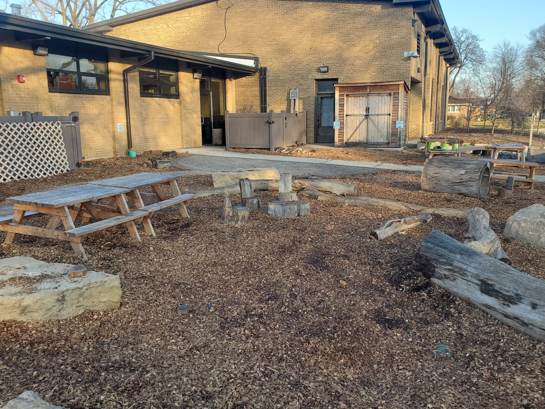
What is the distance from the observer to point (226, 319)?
354 centimetres

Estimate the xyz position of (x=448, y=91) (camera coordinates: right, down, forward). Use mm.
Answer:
(15832, -10164, 39933)

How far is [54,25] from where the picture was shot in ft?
36.0

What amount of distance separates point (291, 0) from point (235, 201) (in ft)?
51.1

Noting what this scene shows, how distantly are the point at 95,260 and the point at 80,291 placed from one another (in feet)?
4.12

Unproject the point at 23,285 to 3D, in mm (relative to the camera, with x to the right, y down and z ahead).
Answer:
(-1856, 608, 3357)

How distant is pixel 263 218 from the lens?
642cm

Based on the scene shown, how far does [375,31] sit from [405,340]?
18.3 metres

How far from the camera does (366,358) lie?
3051 millimetres

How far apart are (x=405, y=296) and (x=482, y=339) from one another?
82 centimetres

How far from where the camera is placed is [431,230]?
590 cm

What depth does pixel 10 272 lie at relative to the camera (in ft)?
11.8

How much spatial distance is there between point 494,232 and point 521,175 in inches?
209

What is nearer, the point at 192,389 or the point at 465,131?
the point at 192,389

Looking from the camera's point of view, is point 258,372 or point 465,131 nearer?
point 258,372

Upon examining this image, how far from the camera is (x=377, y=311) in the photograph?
370 centimetres

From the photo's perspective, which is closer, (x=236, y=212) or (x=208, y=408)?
(x=208, y=408)

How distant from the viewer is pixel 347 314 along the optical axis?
3.64 m

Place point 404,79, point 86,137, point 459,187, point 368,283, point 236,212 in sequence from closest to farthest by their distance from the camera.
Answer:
point 368,283
point 236,212
point 459,187
point 86,137
point 404,79

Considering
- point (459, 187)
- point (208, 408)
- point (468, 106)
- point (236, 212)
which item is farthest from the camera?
point (468, 106)

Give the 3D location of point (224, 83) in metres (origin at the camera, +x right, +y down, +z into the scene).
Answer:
(-2.17, -5.49, 20.30)

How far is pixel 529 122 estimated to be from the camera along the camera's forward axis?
3900 centimetres

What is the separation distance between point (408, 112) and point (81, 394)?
64.7ft
